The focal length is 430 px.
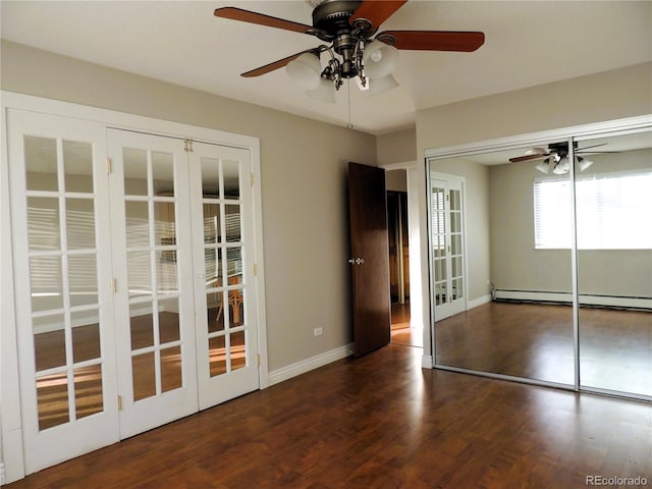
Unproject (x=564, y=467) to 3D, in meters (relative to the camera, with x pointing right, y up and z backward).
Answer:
(1.36, -1.27, -2.45)

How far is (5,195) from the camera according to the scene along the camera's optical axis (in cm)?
249

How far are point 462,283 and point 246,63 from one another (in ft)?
9.35

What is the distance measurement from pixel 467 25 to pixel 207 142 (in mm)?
2121

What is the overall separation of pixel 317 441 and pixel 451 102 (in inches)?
126

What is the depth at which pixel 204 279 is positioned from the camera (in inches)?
138

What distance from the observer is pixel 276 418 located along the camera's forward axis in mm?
3277

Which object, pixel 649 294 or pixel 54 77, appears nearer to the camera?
pixel 54 77

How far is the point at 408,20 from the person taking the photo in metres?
2.43

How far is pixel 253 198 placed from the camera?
3869 millimetres

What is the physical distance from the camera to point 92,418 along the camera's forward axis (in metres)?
2.85

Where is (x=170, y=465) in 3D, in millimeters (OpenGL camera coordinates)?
(-951, -1351, -2629)

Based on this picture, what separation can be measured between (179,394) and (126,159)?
71.3 inches

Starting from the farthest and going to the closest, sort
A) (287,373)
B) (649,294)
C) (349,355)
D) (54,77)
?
(349,355), (287,373), (649,294), (54,77)

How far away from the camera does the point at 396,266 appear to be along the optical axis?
26.2 feet

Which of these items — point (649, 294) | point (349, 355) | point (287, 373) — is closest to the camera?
point (649, 294)

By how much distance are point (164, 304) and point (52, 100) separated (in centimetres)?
154

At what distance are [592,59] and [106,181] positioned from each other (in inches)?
140

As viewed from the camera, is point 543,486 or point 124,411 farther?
point 124,411

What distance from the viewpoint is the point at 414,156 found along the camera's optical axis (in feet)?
16.7

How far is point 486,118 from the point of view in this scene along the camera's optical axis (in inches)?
156

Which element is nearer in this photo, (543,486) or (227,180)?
(543,486)

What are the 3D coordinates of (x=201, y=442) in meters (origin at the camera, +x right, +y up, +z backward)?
(-0.85, -1.34, -2.91)
